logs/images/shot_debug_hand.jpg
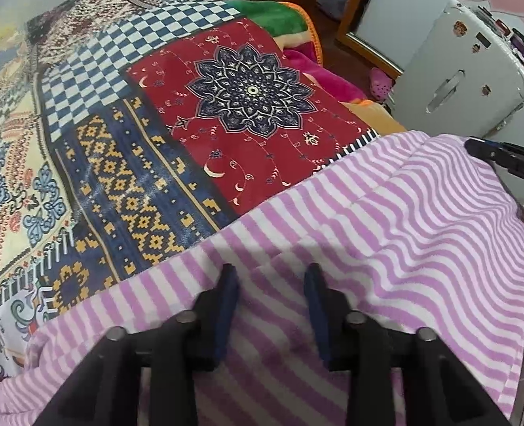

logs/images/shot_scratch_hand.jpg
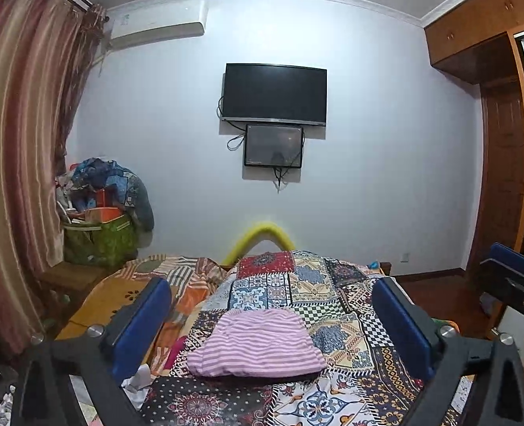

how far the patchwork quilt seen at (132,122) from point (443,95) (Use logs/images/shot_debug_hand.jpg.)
My estimate is 84.7 centimetres.

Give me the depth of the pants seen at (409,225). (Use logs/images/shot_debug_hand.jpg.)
14.1 centimetres or so.

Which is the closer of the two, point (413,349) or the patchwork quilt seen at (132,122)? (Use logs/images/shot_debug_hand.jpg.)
Point (413,349) is closest.

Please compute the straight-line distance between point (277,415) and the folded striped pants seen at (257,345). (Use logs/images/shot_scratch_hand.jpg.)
Roughly 18.1 centimetres.

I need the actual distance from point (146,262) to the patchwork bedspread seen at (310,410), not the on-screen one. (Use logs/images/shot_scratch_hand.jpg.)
Around 107.2 centimetres, point to point.

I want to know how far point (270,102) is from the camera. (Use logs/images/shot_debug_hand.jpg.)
I'd estimate 19.8 centimetres.

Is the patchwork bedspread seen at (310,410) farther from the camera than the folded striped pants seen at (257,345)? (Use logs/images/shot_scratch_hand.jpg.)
no

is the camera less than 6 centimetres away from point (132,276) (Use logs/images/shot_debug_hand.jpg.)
no

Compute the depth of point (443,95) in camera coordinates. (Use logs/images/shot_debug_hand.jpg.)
Roughly 55.3 centimetres from the viewpoint.

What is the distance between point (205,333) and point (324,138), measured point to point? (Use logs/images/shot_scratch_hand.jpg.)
approx 151.0 centimetres

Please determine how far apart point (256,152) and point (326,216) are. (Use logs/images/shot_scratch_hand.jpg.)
It comes to 72.0 centimetres.

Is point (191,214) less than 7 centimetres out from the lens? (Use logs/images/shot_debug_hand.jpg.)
no

